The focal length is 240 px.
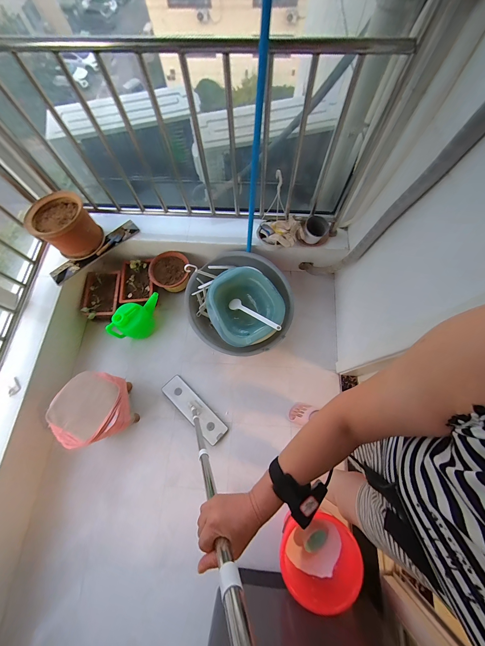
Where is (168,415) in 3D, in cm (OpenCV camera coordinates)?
(-38.6, 48.4, 123.4)

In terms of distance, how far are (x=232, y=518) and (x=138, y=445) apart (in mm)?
1073

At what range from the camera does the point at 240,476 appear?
1079 millimetres

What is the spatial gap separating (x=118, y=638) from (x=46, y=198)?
1.987m

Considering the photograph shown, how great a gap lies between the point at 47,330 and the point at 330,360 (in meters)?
1.453

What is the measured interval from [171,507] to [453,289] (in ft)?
5.034

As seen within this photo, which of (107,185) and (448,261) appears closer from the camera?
(448,261)

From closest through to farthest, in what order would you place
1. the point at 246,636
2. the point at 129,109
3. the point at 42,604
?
the point at 246,636 → the point at 42,604 → the point at 129,109

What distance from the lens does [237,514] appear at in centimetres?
35.9

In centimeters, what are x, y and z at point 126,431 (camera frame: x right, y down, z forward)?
(-59.6, 55.9, 121.9)

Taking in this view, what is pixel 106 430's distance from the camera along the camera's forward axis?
965 mm

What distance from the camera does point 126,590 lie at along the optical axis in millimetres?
1092

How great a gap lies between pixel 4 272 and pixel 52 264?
7.27 inches

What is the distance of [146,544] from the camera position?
114.6 centimetres

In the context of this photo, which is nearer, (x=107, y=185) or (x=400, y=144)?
(x=400, y=144)

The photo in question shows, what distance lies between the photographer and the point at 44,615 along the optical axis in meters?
1.022

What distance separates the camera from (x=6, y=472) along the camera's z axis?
42.25 inches

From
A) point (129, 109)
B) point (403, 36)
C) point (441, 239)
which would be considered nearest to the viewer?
point (403, 36)

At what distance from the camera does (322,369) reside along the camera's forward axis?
1270mm

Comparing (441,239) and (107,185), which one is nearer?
(441,239)

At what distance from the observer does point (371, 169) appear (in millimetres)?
987

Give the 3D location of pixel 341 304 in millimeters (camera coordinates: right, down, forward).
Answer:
(493, -93, 1186)

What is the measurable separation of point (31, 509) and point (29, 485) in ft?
0.364
